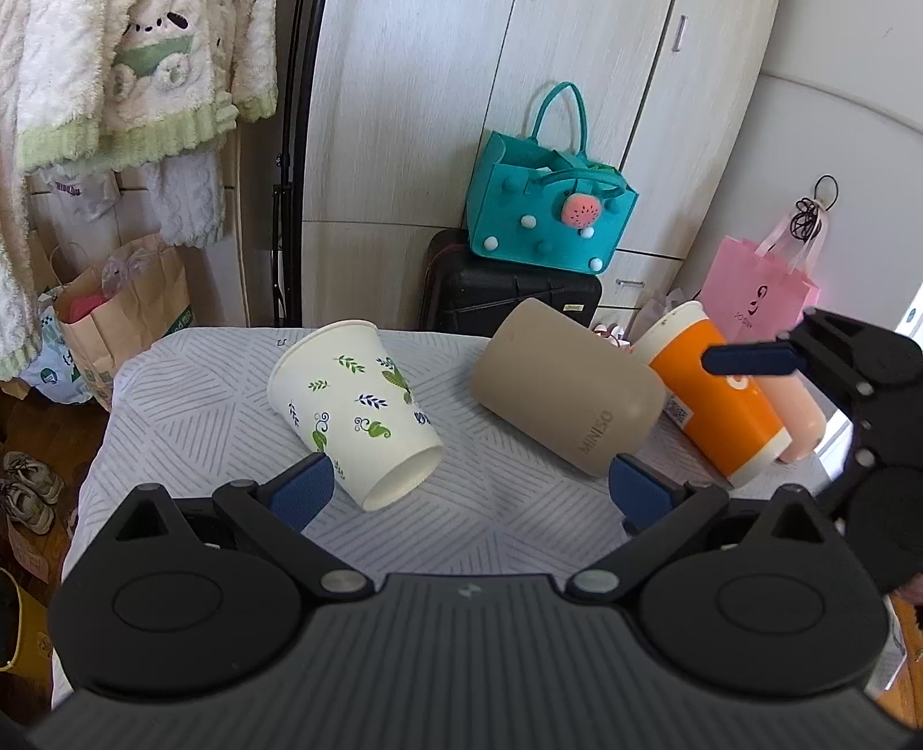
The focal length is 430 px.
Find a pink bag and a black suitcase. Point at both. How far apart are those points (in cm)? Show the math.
Pink bag: at (756, 295), depth ≈ 82.0 cm
Black suitcase: at (508, 289), depth ≈ 79.4 cm
Offset across the image ≈ 58.9 cm
Depth offset = 82.0 - 79.4 = 2.6 cm
Total distance = sqrt(offset across the image^2 + depth offset^2) = sqrt(58.9^2 + 2.6^2) = 59.0 cm
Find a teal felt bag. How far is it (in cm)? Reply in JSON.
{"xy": [548, 214], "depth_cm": 72.7}
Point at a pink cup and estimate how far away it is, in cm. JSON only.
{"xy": [799, 413], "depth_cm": 28.5}
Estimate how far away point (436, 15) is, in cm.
60.4
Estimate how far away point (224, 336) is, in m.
0.27
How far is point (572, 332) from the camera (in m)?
0.24
